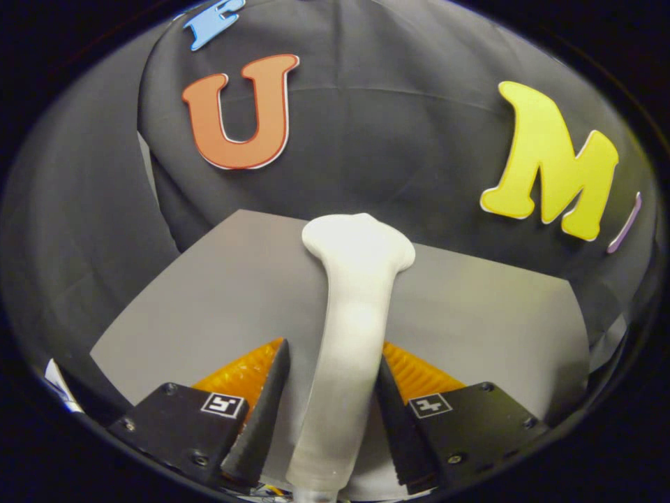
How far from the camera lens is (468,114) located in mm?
243

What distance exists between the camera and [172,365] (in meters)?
0.099

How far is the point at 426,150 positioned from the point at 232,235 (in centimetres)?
32.6

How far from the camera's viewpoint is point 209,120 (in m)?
0.330

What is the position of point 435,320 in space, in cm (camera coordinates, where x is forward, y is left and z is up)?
(14.0, -7.1, -5.5)

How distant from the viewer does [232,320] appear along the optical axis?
0.136 m

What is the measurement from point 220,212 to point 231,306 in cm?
44.0

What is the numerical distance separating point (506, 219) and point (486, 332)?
34.9 centimetres

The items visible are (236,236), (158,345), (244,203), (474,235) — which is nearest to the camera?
(158,345)

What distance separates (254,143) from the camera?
0.364 m

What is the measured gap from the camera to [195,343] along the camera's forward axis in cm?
11.7

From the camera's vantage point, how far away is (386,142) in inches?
12.67

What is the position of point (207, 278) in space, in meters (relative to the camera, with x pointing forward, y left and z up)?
(0.163, 0.105, -0.025)

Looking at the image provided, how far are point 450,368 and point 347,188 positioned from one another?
36.4 cm

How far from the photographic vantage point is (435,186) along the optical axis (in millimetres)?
354

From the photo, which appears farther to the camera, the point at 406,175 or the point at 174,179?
the point at 174,179

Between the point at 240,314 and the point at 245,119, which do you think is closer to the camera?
the point at 240,314
